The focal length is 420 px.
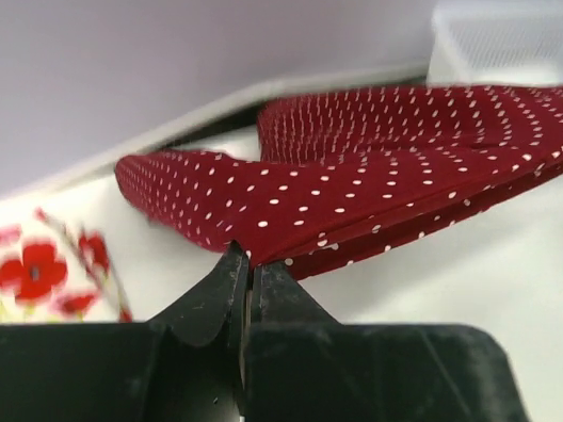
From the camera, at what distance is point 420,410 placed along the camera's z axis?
0.03 metres

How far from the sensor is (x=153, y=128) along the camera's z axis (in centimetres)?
52.9

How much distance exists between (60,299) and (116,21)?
26.9 centimetres

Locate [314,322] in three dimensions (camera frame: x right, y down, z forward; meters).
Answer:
(0.006, 0.020, 0.077)

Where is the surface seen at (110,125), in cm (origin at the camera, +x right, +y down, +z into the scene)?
(-20.1, -10.1, 48.1)

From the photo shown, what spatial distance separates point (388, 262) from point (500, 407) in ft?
1.62

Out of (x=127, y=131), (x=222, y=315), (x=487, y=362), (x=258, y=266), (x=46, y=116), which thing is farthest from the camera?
(x=127, y=131)

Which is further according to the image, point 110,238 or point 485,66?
point 485,66

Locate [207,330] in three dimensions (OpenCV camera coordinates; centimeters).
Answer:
(-1.3, 2.0, 7.1)

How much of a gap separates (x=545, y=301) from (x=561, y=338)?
1.76 inches

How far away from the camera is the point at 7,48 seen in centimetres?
34.4

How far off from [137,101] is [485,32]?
53.2 cm

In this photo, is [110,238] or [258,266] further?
[110,238]

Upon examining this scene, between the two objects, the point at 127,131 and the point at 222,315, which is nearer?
the point at 222,315

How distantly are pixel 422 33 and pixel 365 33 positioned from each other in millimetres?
115

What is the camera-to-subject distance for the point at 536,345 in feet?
1.61

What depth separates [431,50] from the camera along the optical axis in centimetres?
67.3

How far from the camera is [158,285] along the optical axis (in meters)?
0.45

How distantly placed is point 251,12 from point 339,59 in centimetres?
19.5

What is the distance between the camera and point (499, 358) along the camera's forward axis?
34mm

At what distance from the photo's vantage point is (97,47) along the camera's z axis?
0.39 m

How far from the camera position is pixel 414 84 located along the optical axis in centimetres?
67.7

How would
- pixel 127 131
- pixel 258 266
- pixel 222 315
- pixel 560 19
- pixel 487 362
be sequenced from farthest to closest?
pixel 560 19, pixel 127 131, pixel 258 266, pixel 222 315, pixel 487 362
